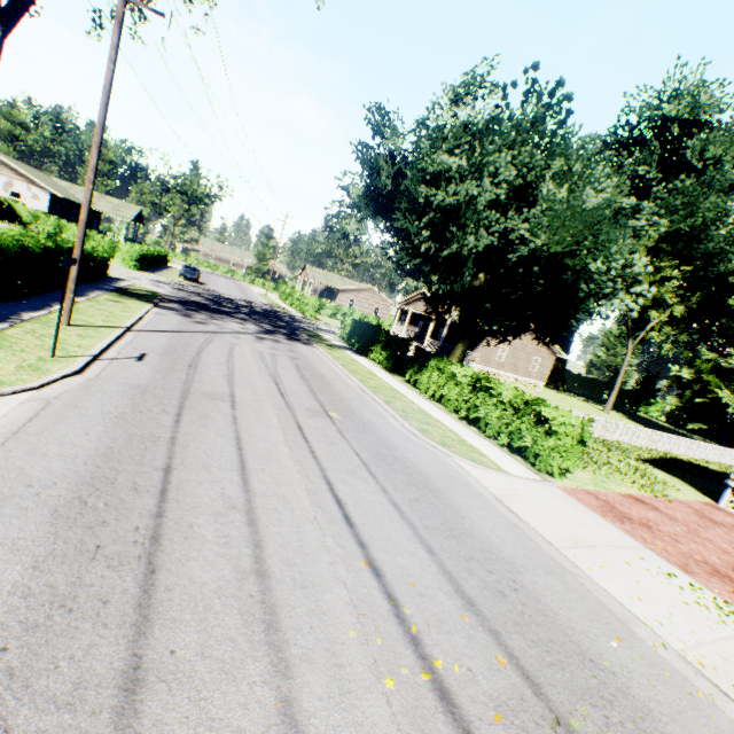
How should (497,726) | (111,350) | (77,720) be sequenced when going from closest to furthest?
(77,720) < (497,726) < (111,350)

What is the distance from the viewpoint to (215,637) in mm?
3453

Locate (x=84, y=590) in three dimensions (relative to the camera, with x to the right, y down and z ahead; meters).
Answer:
(-2.69, 2.12, 3.49)

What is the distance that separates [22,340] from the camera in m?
8.81

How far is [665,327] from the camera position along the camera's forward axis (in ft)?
129

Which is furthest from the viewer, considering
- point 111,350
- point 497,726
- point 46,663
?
point 111,350

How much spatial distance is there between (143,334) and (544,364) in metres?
38.8

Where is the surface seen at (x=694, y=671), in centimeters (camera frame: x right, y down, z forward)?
(442, 411, 495)

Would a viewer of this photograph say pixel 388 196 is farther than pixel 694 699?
Yes

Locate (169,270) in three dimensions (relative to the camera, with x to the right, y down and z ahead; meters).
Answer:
(-24.17, -11.84, 44.84)

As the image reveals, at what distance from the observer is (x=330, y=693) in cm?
329

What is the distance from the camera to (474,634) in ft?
14.6

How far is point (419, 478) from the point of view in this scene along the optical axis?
8.33m

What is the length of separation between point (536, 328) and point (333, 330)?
883 inches

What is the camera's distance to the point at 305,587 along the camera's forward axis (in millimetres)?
4352

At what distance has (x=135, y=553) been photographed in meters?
4.07

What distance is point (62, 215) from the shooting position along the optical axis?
4188cm

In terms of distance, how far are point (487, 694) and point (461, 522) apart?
3.32 metres

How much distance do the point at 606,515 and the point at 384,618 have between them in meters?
8.36

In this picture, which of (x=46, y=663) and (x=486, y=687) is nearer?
(x=46, y=663)

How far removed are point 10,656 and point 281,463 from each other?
14.4 feet

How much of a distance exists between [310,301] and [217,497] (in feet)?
121
